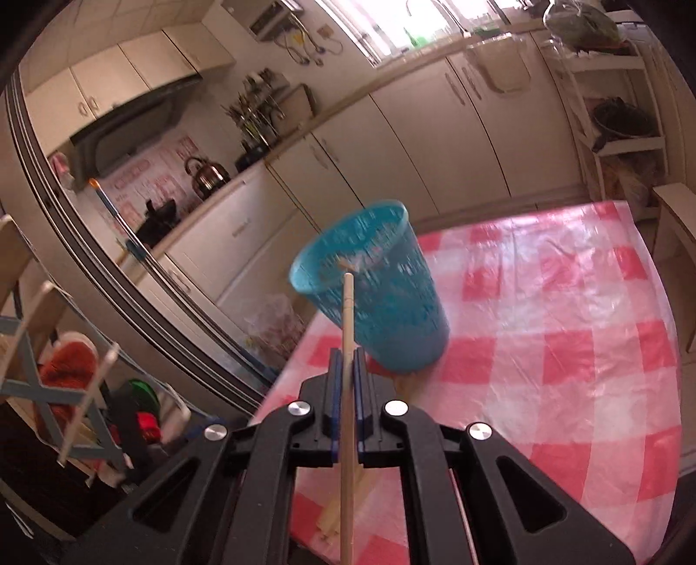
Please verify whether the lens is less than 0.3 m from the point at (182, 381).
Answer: no
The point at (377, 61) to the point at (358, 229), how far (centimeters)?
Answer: Close to 155.9 cm.
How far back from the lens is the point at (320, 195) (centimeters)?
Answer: 143.8 cm or so.
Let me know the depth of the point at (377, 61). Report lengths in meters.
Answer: The camera is 1.153 m from the point at (377, 61).
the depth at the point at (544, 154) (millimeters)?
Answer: Depth: 752 mm.
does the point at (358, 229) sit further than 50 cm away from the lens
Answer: no
